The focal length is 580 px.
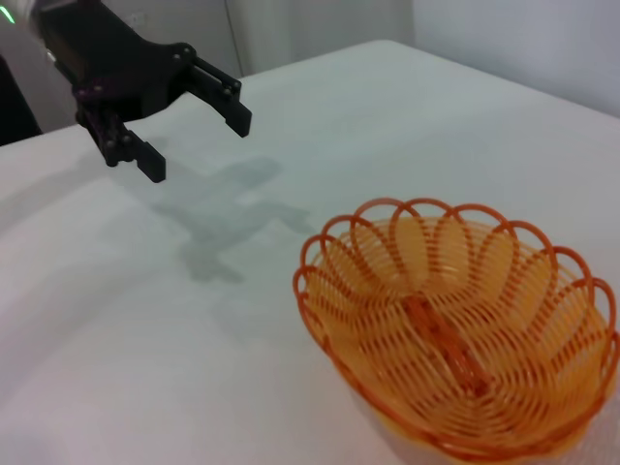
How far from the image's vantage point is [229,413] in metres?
0.323

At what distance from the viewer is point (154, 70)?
353 millimetres

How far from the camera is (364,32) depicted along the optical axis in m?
0.990

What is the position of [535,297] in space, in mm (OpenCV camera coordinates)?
(114, 33, 308)

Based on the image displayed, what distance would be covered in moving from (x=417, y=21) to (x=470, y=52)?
12.1 centimetres

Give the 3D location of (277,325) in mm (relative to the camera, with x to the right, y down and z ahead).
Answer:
(-25, 59, 378)

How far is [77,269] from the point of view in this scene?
467 mm

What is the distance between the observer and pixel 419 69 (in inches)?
29.83

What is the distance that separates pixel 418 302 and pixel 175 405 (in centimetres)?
14.9

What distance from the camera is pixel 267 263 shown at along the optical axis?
438mm

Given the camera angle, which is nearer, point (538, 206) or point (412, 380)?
point (412, 380)

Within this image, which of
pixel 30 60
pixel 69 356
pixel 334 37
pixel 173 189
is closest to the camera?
pixel 69 356

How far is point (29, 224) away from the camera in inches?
21.37

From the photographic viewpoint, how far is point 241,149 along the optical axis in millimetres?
622

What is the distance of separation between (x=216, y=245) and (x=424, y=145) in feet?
0.756

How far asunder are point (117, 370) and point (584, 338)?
0.868 feet

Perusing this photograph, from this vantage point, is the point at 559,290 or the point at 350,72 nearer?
the point at 559,290
